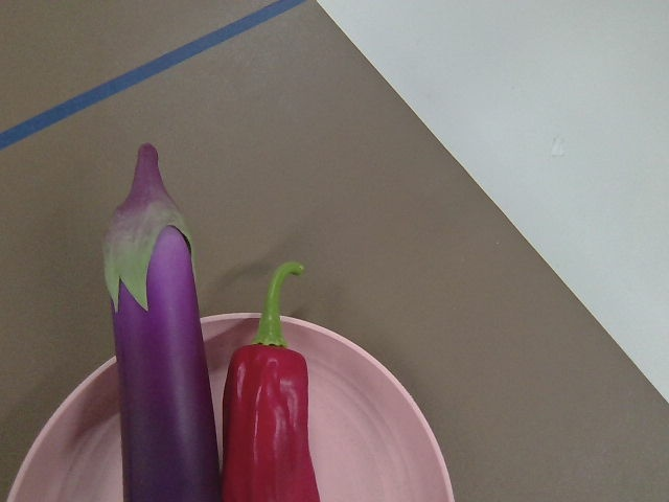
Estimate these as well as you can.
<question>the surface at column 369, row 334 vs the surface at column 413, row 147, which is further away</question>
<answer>surface at column 413, row 147</answer>
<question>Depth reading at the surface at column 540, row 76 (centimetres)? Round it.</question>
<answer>47</answer>
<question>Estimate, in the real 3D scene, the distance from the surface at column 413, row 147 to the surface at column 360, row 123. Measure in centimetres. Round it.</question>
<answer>4</answer>
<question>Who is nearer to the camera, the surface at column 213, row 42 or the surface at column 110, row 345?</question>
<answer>surface at column 110, row 345</answer>
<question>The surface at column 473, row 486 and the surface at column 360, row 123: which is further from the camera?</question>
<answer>surface at column 360, row 123</answer>
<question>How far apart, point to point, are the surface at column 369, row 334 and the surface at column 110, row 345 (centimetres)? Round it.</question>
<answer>14</answer>
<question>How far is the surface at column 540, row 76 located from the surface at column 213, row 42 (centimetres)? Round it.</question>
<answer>31</answer>
